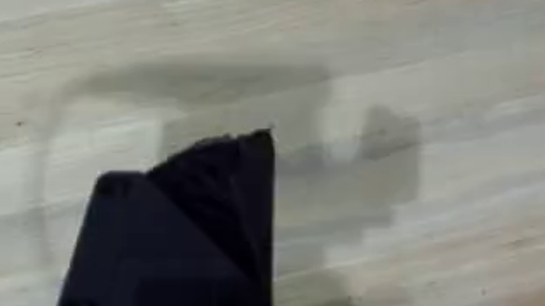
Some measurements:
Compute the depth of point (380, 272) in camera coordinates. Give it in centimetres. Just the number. 50.5
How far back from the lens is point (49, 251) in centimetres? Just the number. 47.6
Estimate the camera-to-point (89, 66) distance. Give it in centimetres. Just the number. 46.9
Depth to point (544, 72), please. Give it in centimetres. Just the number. 50.8
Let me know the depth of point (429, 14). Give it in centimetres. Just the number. 49.4
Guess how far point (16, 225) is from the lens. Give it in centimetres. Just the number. 47.2
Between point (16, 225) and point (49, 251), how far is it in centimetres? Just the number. 3.1
